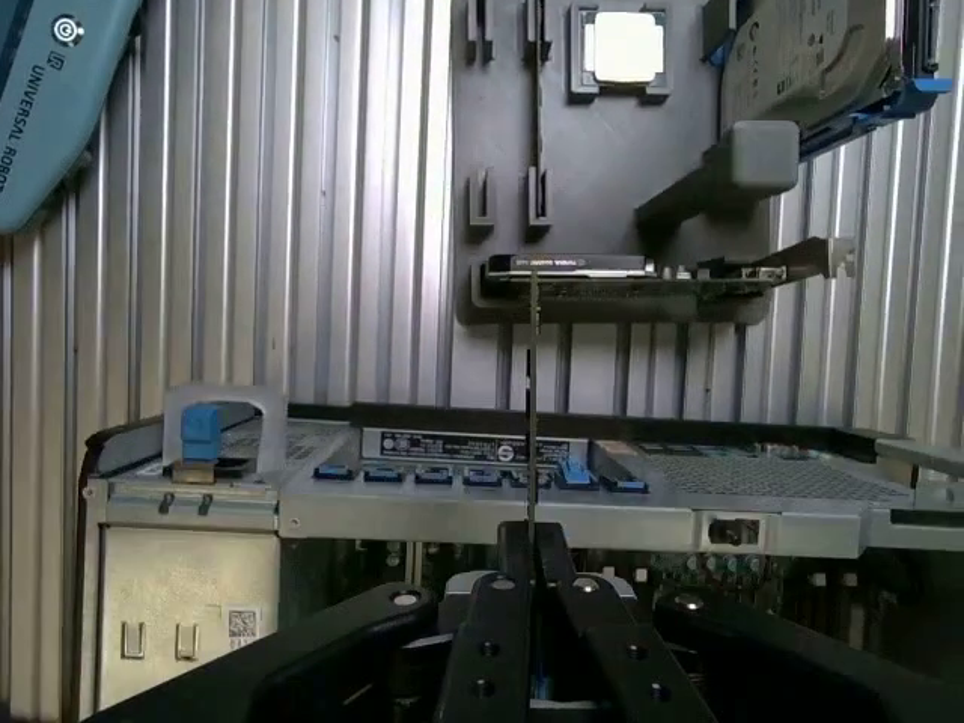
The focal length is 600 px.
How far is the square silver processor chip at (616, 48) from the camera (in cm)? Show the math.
Real size ≈ 4.9 cm
Opposite edges: (585, 48), (663, 48)
Size in the image = 663 - 585 = 78 px
Depth = focal length * real size / size in the image = 600 * 4.9 / 78 = 37.7 cm
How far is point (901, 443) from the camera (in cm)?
33.8
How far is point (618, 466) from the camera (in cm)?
31.1
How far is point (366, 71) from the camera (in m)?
0.38
